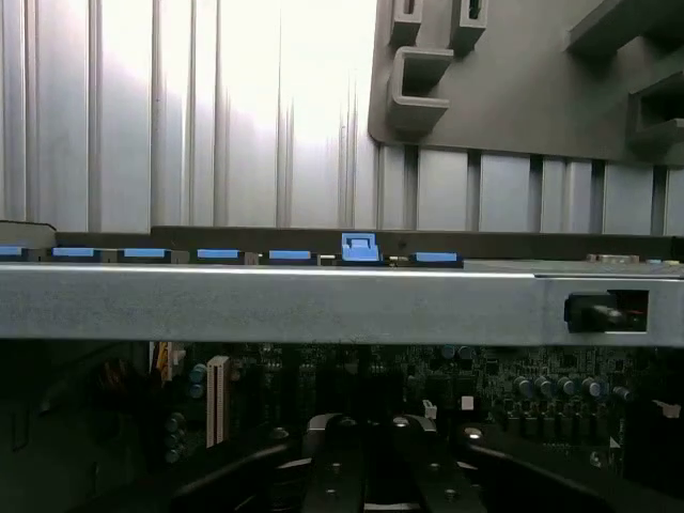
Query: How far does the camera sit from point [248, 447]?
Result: approximately 9.4 centimeters
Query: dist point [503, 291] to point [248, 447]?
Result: approximately 6.8 centimeters
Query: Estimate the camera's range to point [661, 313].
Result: approximately 9.7 centimeters
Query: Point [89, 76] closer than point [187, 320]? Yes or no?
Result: no
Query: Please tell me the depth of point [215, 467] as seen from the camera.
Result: approximately 8.5 centimeters
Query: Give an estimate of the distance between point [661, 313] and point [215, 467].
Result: approximately 10.5 centimeters
